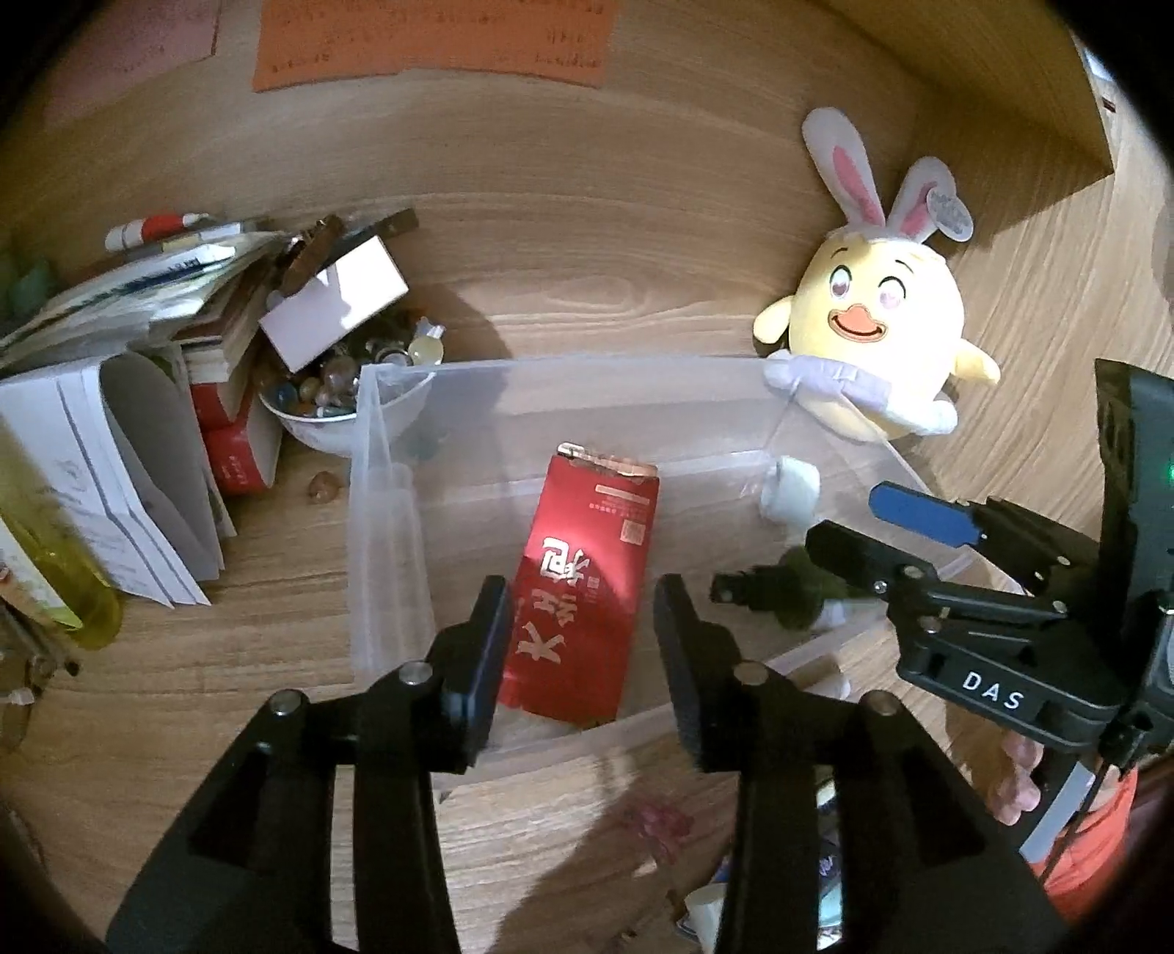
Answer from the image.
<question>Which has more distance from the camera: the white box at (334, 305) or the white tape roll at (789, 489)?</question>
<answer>white tape roll</answer>
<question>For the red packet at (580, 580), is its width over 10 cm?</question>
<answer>no</answer>
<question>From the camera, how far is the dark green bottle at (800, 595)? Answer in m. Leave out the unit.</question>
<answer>0.185</answer>
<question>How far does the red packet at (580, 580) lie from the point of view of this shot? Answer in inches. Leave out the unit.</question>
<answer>7.6</answer>
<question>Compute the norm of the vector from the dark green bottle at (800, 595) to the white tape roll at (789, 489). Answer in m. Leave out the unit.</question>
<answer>0.079</answer>
